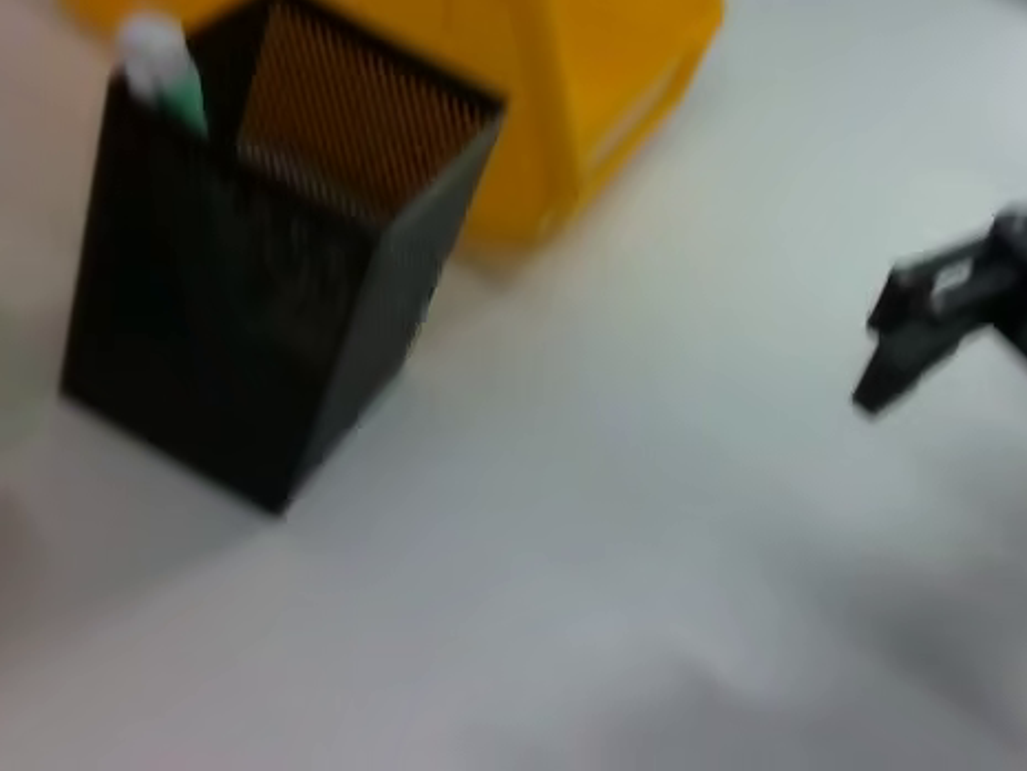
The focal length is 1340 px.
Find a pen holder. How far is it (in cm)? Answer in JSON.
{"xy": [263, 261], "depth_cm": 30.8}
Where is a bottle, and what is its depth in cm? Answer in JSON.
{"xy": [160, 69], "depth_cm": 29.5}
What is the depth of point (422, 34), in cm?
42.1
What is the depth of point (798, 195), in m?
0.56
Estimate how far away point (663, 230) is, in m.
0.51
